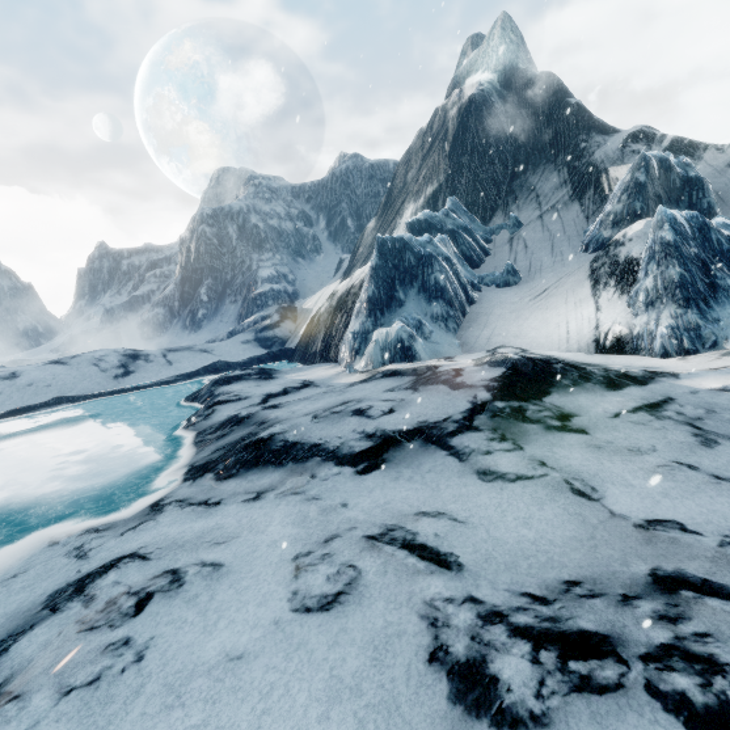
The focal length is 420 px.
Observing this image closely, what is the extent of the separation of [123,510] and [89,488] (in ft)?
10.2

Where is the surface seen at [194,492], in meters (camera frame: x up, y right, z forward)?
(-2.62, -3.55, 8.91)

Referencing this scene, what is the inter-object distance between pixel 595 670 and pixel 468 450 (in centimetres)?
497

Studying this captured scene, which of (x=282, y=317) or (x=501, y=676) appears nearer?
(x=501, y=676)

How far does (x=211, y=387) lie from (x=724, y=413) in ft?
64.1

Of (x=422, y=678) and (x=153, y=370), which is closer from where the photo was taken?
(x=422, y=678)

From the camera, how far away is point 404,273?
82.3 ft

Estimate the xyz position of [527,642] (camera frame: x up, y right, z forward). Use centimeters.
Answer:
(-225, 132, 352)

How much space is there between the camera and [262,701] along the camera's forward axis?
11.7ft

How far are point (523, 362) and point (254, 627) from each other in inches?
387

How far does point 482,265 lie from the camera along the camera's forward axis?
3044cm

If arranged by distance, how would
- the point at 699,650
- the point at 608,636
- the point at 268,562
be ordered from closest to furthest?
the point at 699,650 < the point at 608,636 < the point at 268,562

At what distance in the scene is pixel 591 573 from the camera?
14.5 feet

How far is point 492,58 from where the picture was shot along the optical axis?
45.4m

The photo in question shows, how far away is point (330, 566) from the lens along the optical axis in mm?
5132

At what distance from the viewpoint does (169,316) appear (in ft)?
204

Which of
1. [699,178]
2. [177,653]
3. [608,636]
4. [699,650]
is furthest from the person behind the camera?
[699,178]

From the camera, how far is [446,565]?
4.88 meters

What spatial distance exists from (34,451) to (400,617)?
17.8 metres

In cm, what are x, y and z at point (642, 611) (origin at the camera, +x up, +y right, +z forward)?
(-209, 237, 367)

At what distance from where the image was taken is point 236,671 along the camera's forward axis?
12.8 feet

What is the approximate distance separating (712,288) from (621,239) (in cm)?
610

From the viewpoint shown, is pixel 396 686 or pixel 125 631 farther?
pixel 125 631
